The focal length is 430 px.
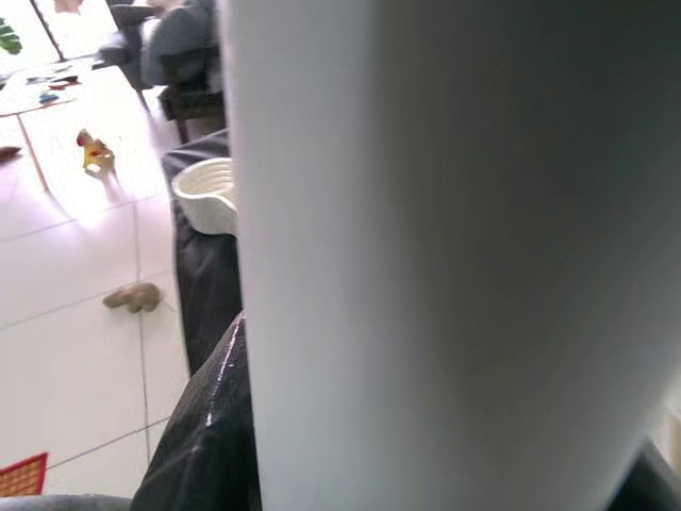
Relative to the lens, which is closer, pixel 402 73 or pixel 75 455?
pixel 402 73

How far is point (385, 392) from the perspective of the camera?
0.055 metres

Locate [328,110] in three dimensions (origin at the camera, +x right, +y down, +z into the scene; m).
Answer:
(-0.001, -0.016, 0.048)

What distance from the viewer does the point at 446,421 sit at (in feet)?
0.182

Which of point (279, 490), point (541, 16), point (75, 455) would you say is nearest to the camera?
point (541, 16)

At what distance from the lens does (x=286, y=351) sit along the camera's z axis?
0.059 metres

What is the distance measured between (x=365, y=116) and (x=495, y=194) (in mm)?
16

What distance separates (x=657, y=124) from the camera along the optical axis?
1.71 inches

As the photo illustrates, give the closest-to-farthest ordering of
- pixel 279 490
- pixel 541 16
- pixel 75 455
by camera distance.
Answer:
pixel 541 16
pixel 279 490
pixel 75 455

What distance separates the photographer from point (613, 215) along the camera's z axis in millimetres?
47

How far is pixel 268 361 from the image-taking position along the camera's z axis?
6.2 cm

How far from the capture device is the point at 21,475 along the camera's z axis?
0.862m

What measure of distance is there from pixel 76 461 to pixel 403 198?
107.9cm

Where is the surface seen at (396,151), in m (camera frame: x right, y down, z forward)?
(0.006, -0.011, 0.046)

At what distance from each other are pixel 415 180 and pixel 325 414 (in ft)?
0.112

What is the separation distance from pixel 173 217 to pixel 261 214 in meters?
0.379

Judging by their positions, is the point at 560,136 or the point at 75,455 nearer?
the point at 560,136

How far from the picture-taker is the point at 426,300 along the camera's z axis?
1.98 inches

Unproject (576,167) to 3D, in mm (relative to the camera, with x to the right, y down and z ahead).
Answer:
(25, -9, 45)

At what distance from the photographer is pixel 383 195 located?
0.048m

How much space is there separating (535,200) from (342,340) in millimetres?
28

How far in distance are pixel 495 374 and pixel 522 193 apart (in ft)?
0.074

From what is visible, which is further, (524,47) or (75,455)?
(75,455)
